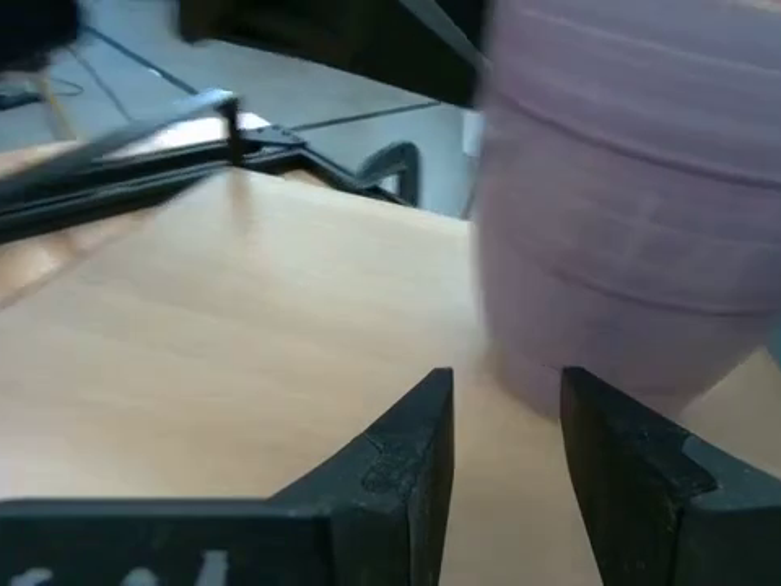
In the camera on the hand, the lavender ribbed mug is how much up or down from the gripper center line?
1) down by 2.1 in
2) up by 2.1 in
=> 2) up by 2.1 in
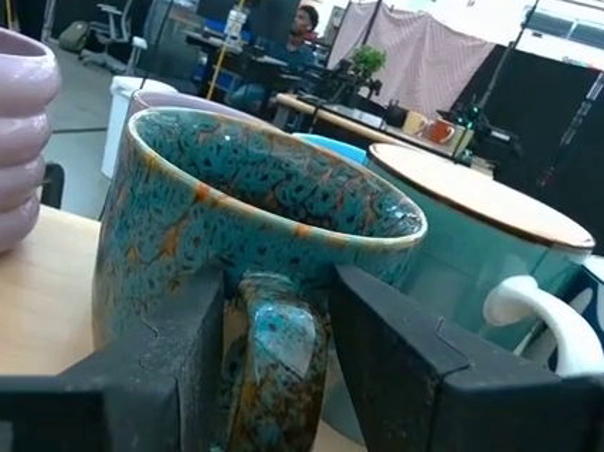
In the camera on the hand, the dark teal-glazed mug is how much up or down from the gripper center line? Use inches.
=> up by 0.4 in
